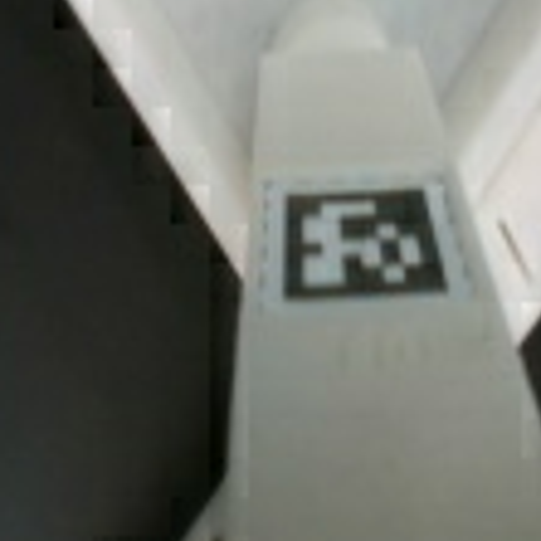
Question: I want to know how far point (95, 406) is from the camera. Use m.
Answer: Estimated at 0.207 metres.

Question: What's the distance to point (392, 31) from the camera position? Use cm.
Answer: Estimated at 18.3 centimetres.

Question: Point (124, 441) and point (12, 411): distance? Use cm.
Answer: Approximately 2.9 centimetres.

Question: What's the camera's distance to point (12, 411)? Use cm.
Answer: Roughly 20.7 centimetres.

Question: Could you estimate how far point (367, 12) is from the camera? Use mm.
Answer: Roughly 178 millimetres.

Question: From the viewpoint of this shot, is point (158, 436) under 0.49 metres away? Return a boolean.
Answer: True

